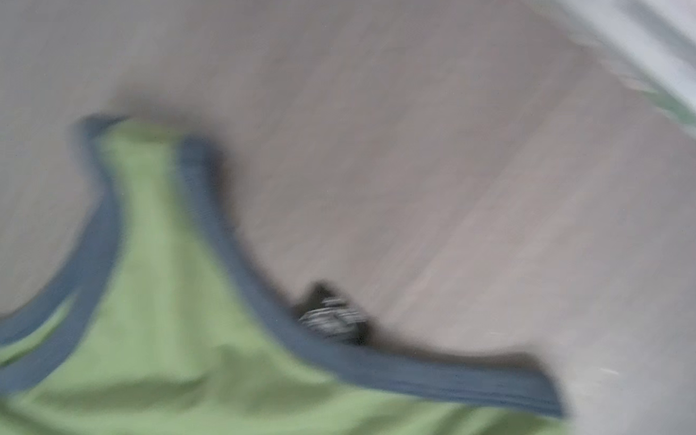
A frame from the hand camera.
> How far into the scene is the surface at (212, 381), counting from the camera? (Unit: meters) Leave out the unit.
0.208
> Which of the two, the surface at (550, 393) or the surface at (166, 203), is further from the camera?
surface at (166, 203)
> How far off is the surface at (317, 342) from the surface at (166, 203)? (Unit: meters) Leave out the unit.
0.116
> how much further back is the surface at (97, 113) compared to the surface at (630, 144)
(Unit: meters) Leave out the unit.
0.086
> What's the depth of the surface at (134, 89) in this frame? (Unit: meters) Leave out the unit.
0.228
